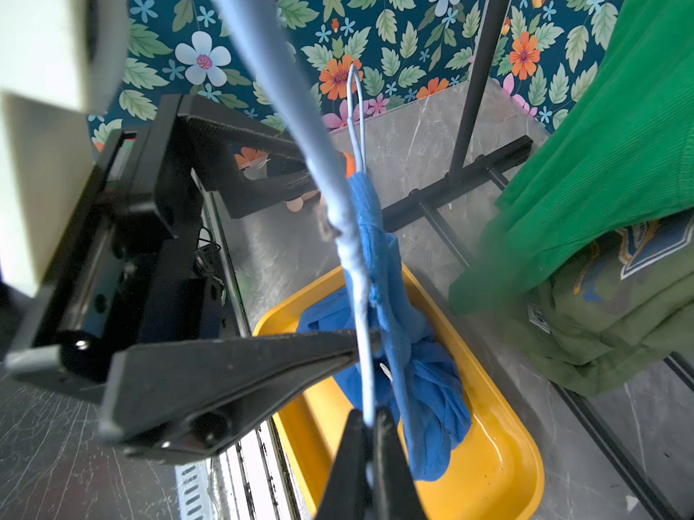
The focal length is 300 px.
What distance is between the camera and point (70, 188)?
108mm

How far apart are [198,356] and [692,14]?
307 mm

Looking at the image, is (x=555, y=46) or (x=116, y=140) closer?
(x=116, y=140)

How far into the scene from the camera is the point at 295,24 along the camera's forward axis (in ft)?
1.848

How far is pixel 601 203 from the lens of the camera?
19.0 centimetres

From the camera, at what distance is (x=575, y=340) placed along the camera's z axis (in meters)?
0.404

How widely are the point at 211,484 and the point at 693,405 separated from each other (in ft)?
2.174

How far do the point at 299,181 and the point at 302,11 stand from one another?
54.3 cm

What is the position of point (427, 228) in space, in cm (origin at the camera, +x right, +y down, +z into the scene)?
(15.4, -5.6, 56.5)

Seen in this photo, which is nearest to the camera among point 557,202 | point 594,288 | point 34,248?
point 34,248

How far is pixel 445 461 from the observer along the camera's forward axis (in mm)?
374

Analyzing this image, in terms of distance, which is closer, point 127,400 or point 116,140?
point 127,400

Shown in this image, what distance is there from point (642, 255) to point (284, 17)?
0.625 metres

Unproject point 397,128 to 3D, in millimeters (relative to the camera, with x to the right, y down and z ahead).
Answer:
(120, -289, 697)

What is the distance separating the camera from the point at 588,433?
0.394m

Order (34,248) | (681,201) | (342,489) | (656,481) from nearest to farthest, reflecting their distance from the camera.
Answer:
(342,489)
(34,248)
(681,201)
(656,481)

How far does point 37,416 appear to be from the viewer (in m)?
0.483

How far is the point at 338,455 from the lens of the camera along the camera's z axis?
75 mm

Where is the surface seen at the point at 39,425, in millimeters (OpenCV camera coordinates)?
(-455, 229, 477)

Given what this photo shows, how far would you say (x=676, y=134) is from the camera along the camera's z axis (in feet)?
0.459

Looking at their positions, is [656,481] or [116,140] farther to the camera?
[656,481]

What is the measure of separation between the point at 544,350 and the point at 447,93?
602mm

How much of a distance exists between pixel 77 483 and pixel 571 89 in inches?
40.57
